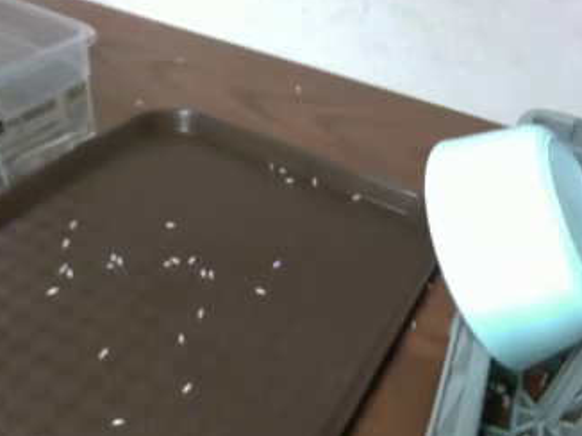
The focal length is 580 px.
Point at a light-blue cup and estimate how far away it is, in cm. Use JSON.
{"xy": [520, 234], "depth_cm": 23.1}
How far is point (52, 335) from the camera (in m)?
0.348
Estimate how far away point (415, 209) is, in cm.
48.0
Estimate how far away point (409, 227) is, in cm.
46.7
